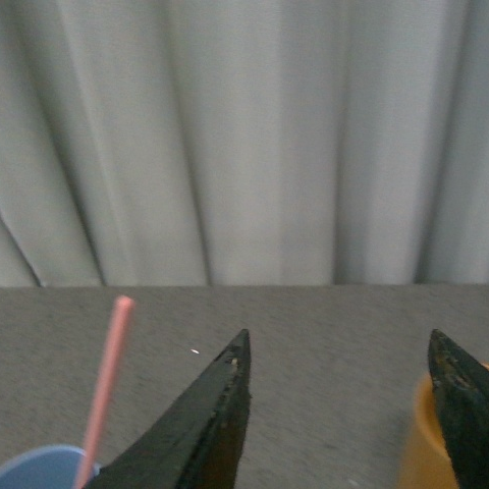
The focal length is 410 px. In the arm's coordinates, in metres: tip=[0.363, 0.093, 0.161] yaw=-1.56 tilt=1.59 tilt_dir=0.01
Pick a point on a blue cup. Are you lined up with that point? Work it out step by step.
Blue cup: pixel (33, 469)
Where the gripper would land if lowered straight down: below the picture
Error right in the picture ~ -0.175 m
Error up in the picture ~ 0.069 m
Picture right, in the arm's axes = (cos(yaw), sin(yaw)) = (cos(-1.56), sin(-1.56)) = (0.011, -1.000)
Picture up, in the arm's axes = (-sin(yaw), cos(yaw)) = (1.000, 0.011)
Move = error right * picture right + error up * picture up = -0.175 * (0.011, -1.000) + 0.069 * (1.000, 0.011) = (0.067, 0.176) m
New position = tip + move = (0.363, 0.093) + (0.067, 0.176) = (0.430, 0.269) m
Length of the move = sqrt(0.067**2 + 0.176**2) = 0.188 m
Lined up (within 0.02 m)? 0.188 >= 0.02, so no
